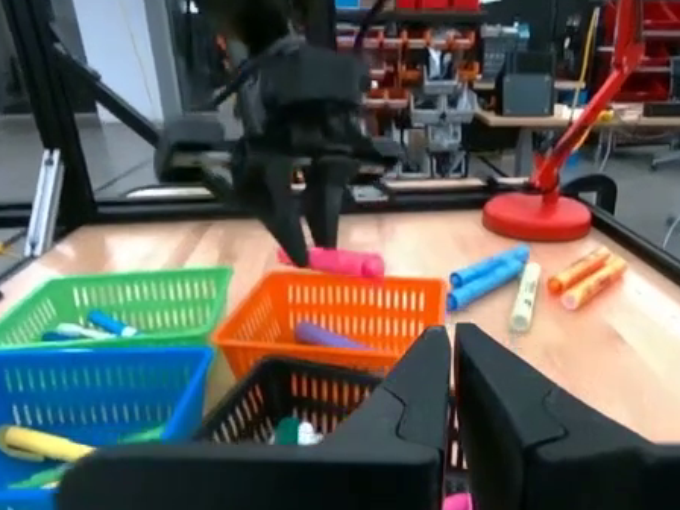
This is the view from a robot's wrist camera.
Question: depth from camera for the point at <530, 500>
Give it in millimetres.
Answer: About 57 millimetres.

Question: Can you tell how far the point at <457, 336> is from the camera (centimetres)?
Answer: About 9.5 centimetres.

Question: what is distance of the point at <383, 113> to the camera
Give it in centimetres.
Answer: About 219.0 centimetres.

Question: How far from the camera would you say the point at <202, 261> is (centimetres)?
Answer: About 60.9 centimetres.

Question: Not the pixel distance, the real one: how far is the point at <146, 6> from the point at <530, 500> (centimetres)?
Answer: About 511.8 centimetres.

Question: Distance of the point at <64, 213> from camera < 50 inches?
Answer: Yes.

